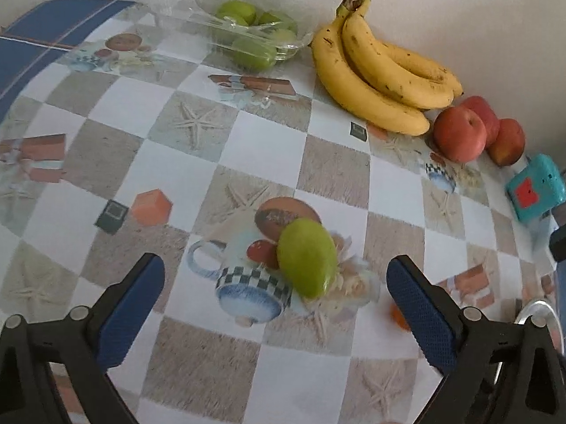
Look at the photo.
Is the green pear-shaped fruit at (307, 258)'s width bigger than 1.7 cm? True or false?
true
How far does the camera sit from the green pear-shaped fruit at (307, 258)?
16.0 cm
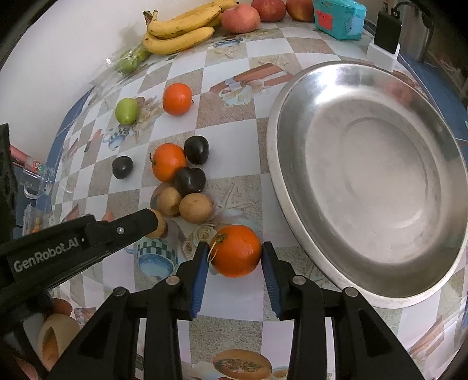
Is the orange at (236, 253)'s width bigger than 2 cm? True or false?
true
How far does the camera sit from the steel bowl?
12.4 cm
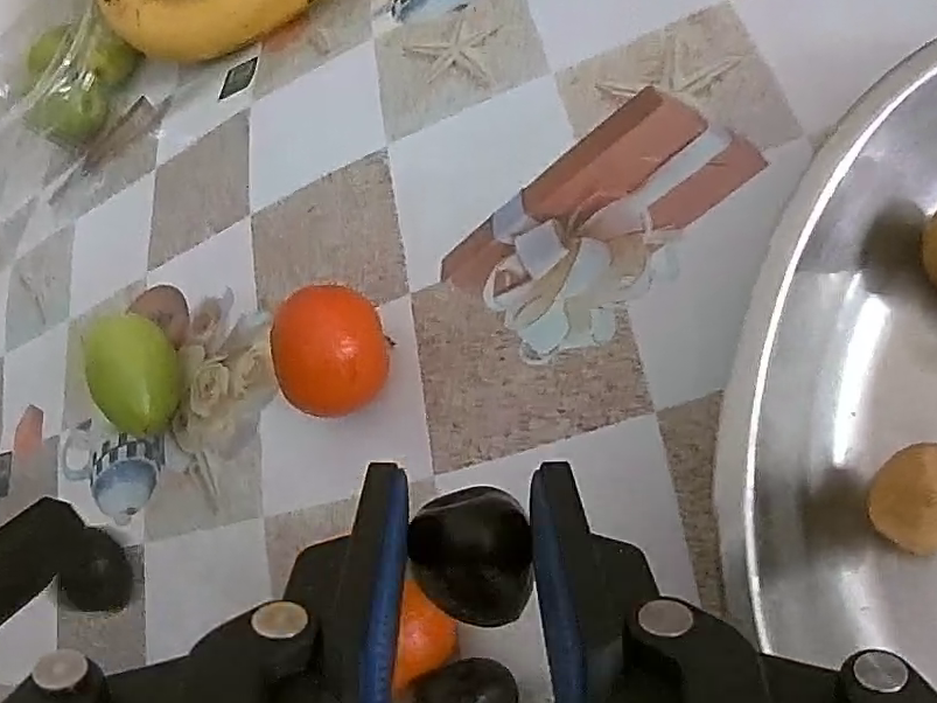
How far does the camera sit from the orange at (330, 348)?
19.9 cm
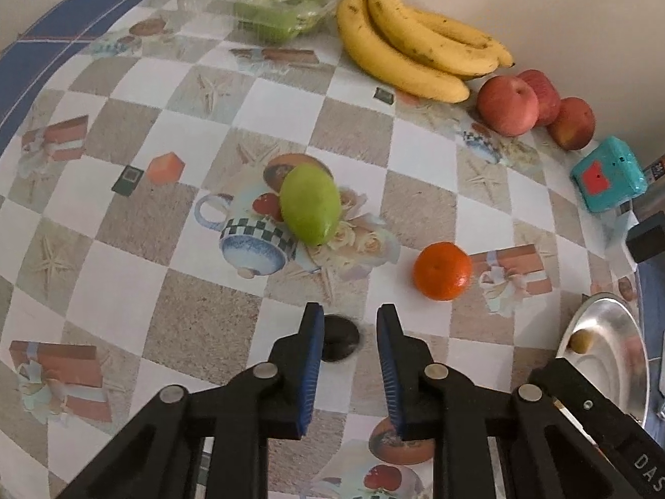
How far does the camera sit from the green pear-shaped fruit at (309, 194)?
18.6 cm
